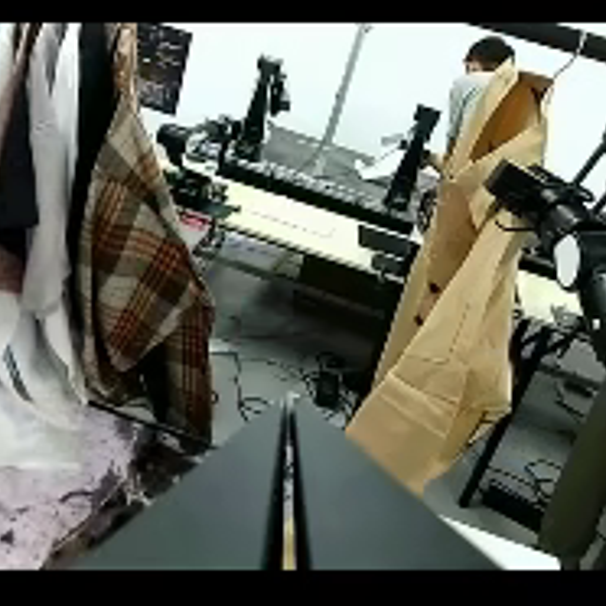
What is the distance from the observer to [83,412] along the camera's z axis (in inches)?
43.71

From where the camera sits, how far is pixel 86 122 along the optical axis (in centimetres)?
90.9

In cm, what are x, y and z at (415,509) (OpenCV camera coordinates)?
(1.8, 3.4, 12.7)

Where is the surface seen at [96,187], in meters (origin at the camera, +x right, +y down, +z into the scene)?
(-0.241, -0.135, 0.903)

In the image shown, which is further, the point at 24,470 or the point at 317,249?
the point at 317,249

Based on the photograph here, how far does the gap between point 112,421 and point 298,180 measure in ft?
6.234

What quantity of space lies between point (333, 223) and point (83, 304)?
5.794ft

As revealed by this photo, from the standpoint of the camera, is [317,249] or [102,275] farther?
[317,249]

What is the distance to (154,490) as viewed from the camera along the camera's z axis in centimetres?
106.3

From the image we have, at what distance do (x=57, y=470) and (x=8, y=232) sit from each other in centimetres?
35.4

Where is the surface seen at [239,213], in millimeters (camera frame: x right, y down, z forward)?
(-201, -283, 2469)

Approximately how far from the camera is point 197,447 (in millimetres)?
1186

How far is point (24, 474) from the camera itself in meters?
1.008

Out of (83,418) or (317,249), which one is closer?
(83,418)

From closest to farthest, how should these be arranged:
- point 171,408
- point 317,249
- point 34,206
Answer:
1. point 34,206
2. point 171,408
3. point 317,249

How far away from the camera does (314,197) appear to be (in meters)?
2.915

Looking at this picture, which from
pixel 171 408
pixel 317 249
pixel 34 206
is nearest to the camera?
pixel 34 206

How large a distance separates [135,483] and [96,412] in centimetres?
15.7

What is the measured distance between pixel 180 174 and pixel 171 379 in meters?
1.321

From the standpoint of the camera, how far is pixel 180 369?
1.126 meters

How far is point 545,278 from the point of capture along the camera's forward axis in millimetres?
2516

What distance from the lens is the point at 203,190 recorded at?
2388mm

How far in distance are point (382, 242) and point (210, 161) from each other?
24.26 inches
